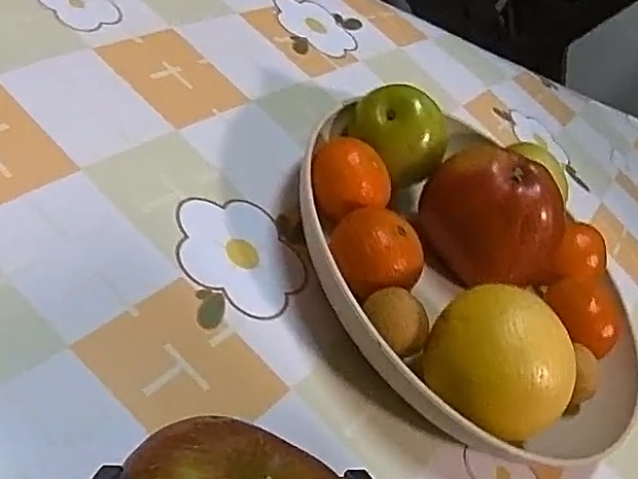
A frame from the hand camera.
Input: To get the cream bowl at pixel (x=349, y=278) onto the green apple at pixel (x=400, y=129), is the required image direction down or up?
Output: up
Input: For grasp planning: is the width of the green apple at pixel (x=400, y=129) less than 3 inches?
Output: yep
Input: Toward which side of the frame must the big yellow citrus be moved to get to the green apple at pixel (x=400, y=129)? Say left or right.
Output: left
Input: Which way must the cream bowl at pixel (x=349, y=278) move to reach the red apple at pixel (x=493, y=216), left or right?
Output: right
